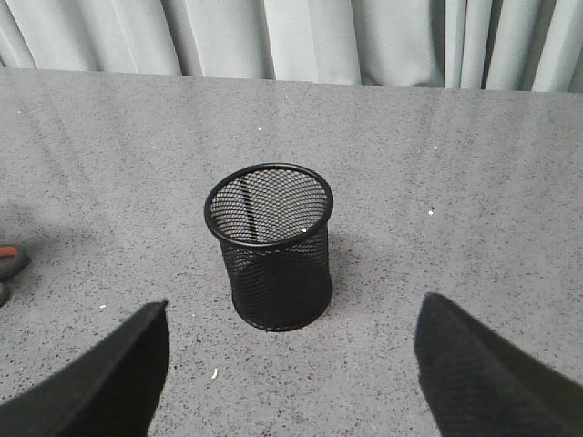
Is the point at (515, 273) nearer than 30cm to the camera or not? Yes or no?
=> No
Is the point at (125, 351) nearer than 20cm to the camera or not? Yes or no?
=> Yes
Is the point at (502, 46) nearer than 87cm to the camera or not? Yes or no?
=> Yes
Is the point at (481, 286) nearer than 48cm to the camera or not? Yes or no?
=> Yes
